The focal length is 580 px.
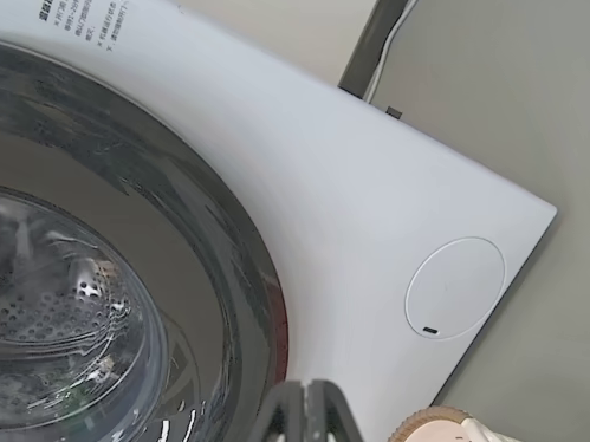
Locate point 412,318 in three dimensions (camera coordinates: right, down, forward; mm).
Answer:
(106, 89, 536)

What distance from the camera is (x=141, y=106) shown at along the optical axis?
0.375 m

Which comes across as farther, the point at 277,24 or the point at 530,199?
the point at 277,24

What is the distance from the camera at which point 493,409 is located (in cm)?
54.1

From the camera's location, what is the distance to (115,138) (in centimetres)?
37.2

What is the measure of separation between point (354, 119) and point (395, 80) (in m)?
0.508

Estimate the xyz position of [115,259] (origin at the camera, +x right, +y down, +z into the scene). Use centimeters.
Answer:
(-12.8, 2.8, 42.3)

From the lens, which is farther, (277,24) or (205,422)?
(277,24)

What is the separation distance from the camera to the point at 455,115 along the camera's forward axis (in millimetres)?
757

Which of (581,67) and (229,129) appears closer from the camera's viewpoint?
(229,129)

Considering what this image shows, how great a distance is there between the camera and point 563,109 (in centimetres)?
59.7

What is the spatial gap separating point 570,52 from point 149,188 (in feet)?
1.465

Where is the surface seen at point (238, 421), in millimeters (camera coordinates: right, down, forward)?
(-50, 169, 481)

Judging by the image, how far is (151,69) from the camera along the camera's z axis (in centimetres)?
39.4

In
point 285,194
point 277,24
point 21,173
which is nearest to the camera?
point 21,173

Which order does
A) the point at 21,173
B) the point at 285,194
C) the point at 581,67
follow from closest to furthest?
the point at 21,173 < the point at 285,194 < the point at 581,67

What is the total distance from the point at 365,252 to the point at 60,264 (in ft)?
0.773

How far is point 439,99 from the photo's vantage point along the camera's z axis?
0.805 meters

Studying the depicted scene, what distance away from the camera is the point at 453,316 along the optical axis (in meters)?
0.550

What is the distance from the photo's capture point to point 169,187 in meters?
0.394

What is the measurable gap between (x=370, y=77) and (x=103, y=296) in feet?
2.022

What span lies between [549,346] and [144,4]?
1.343ft

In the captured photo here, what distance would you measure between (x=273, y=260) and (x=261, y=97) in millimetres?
120
